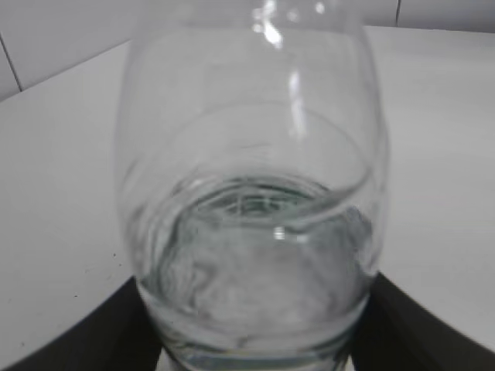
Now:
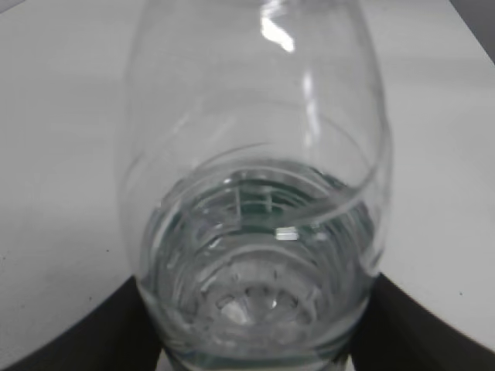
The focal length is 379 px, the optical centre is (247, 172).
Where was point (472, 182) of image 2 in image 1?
out of view
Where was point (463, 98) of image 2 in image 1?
out of view
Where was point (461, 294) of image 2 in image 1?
out of view
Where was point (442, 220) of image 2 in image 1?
out of view
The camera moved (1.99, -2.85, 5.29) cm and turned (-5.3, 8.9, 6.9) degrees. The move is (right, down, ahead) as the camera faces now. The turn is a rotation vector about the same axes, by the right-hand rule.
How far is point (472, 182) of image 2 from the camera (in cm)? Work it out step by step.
Match in image 1: out of view, so can't triangulate
Estimated depth: about 23.3 cm
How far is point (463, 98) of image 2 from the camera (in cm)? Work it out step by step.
Match in image 1: out of view, so can't triangulate
Estimated depth: about 30.7 cm
